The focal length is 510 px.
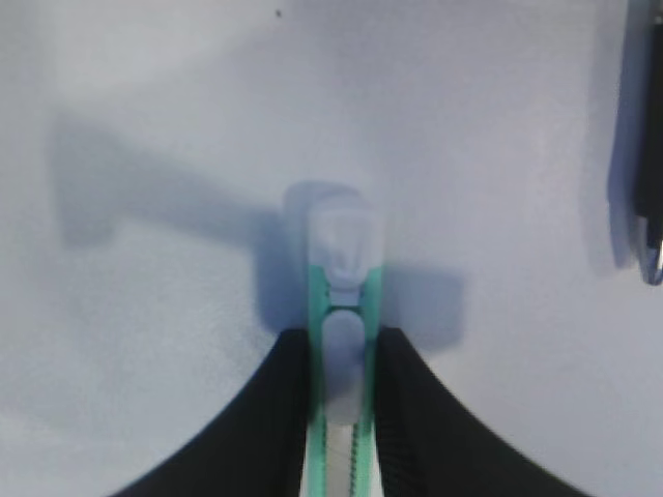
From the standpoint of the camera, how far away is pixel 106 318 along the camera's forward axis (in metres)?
0.112

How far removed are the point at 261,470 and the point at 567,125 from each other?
8.7cm

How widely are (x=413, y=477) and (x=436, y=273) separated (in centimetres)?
4.8

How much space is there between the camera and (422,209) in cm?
10.9

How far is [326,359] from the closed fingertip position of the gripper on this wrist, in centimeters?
1.4

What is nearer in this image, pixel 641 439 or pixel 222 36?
pixel 222 36

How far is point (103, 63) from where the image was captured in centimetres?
9.5

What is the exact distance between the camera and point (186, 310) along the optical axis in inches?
4.45

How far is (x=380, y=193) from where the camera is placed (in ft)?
0.351

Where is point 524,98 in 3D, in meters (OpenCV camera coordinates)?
(0.039, -0.027, 0.103)

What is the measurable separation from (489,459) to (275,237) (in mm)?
60

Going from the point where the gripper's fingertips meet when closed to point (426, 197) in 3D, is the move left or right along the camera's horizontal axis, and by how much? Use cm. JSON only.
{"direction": "right", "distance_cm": 1.8}

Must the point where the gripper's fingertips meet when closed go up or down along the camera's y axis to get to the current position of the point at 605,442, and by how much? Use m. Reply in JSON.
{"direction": "down", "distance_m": 0.023}

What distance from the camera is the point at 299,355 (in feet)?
0.334

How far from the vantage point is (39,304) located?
11.0 cm

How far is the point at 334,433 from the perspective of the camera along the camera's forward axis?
11.6 centimetres

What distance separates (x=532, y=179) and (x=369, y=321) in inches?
1.80

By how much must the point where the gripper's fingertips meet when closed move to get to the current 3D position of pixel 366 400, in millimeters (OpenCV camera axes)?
(5, 5, -9)

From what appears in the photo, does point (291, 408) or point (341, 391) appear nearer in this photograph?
point (291, 408)

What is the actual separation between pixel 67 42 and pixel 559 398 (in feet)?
0.439

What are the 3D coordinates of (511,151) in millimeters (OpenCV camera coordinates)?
(37, -17, 106)

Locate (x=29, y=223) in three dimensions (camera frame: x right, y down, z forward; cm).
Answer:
(-6.1, -0.2, 10.4)

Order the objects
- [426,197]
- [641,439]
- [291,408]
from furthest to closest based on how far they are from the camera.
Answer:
[641,439] > [426,197] > [291,408]

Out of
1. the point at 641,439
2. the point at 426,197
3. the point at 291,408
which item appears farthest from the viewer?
the point at 641,439

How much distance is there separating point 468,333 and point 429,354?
0.010m

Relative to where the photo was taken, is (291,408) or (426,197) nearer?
(291,408)

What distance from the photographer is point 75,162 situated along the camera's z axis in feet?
0.331
